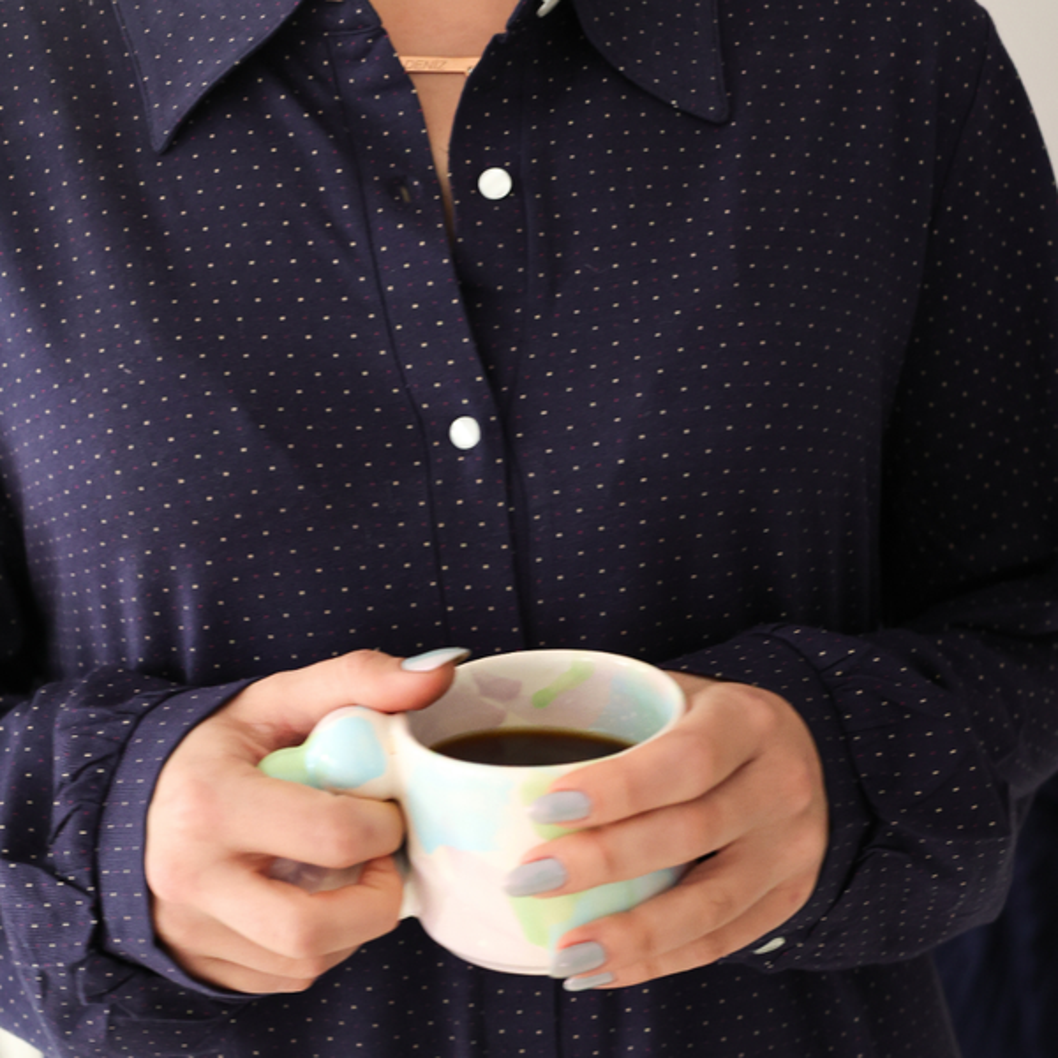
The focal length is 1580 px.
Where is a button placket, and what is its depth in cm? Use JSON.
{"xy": [432, 348], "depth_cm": 53.8}
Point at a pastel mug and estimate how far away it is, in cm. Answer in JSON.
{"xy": [491, 796], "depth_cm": 41.7}
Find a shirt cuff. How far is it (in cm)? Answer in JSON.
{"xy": [838, 774], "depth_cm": 51.2}
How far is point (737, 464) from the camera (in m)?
0.559
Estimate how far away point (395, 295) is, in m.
0.541
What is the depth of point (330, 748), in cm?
43.3
